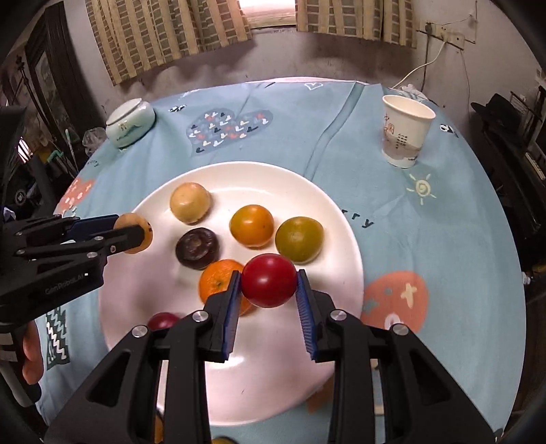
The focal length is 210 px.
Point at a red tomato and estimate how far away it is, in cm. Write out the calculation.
Location: (268, 278)
Opposite edges: (241, 280), (296, 280)
Span in pixels = 296 - 241 = 55 px
Physical span ≈ 3.0 cm
Distance from the camera = focal length * physical span / span in pixels = 210 * 3.0 / 55 = 11.5 cm
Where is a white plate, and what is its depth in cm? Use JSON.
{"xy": [270, 373], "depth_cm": 13.3}
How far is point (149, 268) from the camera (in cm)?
20.0
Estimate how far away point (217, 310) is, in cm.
8.3
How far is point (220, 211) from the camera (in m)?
0.228
